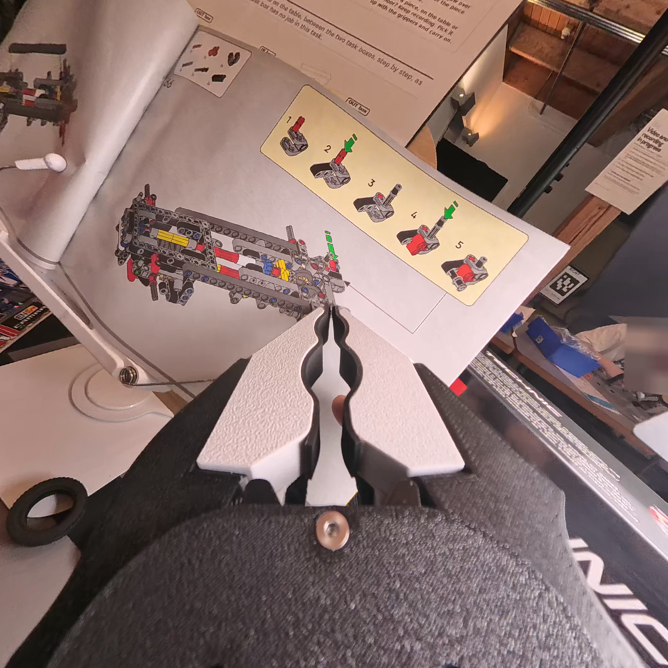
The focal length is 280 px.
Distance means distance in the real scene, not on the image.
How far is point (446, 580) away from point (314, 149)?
0.182 metres

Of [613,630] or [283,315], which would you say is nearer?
[613,630]

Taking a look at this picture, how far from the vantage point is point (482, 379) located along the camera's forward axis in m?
0.164

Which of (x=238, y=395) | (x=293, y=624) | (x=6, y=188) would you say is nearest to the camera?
(x=293, y=624)

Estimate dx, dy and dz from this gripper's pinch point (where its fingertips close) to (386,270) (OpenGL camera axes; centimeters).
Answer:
(2.9, 2.0, 0.1)

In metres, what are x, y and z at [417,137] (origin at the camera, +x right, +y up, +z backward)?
(0.047, 0.110, -0.156)

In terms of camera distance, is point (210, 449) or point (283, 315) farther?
point (283, 315)

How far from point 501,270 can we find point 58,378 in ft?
1.367

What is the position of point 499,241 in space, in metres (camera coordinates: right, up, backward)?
(0.083, 0.046, -0.141)

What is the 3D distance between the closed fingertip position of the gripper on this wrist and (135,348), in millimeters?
125

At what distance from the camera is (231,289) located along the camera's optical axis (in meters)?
0.164

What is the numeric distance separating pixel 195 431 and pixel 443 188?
0.516 ft

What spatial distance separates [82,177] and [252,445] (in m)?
0.219

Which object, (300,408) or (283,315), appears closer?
(300,408)

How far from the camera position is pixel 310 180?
156mm

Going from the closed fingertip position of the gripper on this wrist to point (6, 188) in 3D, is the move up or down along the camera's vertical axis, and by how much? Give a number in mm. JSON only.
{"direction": "up", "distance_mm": 91}

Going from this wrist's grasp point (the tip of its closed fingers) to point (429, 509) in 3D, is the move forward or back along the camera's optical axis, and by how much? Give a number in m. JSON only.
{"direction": "back", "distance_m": 0.100}

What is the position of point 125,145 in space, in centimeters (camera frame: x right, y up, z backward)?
(-13.6, 12.3, -18.2)

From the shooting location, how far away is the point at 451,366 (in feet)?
0.474

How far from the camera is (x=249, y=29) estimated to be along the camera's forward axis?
177mm

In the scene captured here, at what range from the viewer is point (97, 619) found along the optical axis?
4.0cm

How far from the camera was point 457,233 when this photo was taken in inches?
5.73

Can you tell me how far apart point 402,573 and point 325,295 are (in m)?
0.128

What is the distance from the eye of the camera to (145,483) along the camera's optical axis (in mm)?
60

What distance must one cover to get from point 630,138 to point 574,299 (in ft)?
14.109

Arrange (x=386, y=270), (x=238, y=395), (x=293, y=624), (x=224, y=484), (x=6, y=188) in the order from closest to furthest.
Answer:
(x=293, y=624), (x=224, y=484), (x=238, y=395), (x=386, y=270), (x=6, y=188)

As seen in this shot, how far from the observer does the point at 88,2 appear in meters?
0.185
